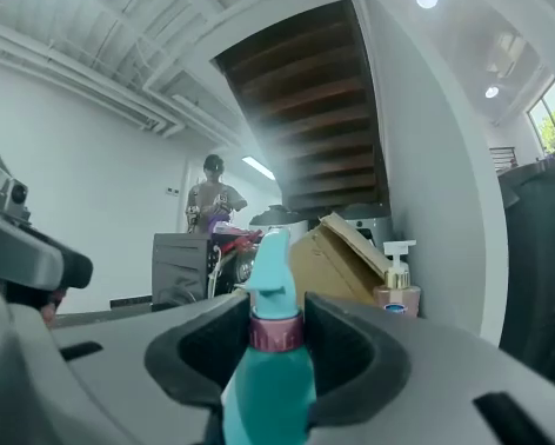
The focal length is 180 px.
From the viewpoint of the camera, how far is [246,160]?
2.919 meters

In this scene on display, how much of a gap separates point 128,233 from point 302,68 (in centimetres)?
249.2

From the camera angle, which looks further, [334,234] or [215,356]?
[334,234]

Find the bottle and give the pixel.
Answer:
(269, 380)

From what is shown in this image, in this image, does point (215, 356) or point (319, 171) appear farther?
point (319, 171)

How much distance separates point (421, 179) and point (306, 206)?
1.635 m

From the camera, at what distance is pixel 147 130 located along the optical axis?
1.821 meters

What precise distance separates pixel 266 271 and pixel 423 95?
3.380 feet

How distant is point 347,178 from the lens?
79.55 inches

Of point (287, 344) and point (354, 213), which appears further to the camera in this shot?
point (354, 213)

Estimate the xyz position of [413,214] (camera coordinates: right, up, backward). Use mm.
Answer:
(990, 41, -1108)

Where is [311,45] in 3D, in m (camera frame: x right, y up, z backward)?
(0.277, 1.450, -1.047)

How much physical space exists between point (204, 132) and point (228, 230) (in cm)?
200.1

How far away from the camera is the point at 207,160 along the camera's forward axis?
1560 mm

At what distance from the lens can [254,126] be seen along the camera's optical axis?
1.716 m

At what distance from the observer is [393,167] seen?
1.563 metres

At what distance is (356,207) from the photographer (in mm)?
1283

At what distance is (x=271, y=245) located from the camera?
10.7 cm
